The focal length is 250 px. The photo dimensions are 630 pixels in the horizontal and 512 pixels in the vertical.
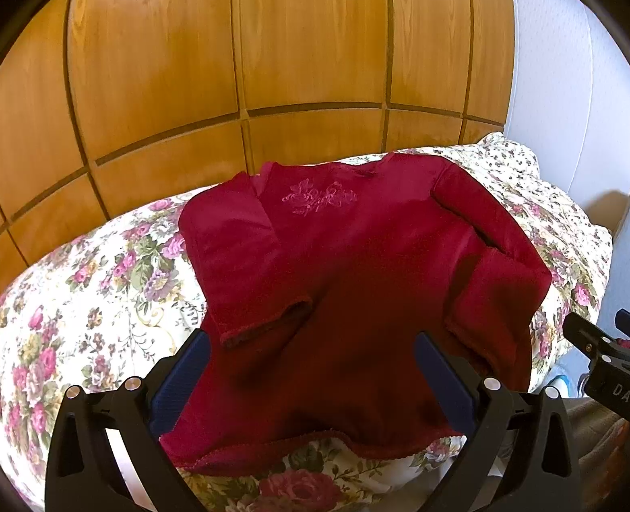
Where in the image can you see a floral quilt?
(96, 300)

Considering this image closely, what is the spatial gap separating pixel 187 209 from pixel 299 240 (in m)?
0.200

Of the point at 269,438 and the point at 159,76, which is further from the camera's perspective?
the point at 159,76

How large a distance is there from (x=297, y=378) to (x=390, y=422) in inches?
3.15

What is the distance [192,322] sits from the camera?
0.251m

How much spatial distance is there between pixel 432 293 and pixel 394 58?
0.639 m

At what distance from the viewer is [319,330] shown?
21.1 centimetres

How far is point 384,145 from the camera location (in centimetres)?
67.3

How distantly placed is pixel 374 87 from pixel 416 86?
157mm

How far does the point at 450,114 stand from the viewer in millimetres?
674

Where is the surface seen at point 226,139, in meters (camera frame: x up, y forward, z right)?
(0.268, 0.500, -0.202)

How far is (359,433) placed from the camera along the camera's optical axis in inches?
5.67

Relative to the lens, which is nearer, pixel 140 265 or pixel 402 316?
pixel 402 316

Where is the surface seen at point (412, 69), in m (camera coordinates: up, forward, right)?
(0.544, 0.528, 0.281)

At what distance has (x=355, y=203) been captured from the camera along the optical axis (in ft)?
1.193

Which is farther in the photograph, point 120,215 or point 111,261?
point 120,215

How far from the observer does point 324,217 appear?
34.2 cm

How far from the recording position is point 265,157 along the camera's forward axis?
1.863ft
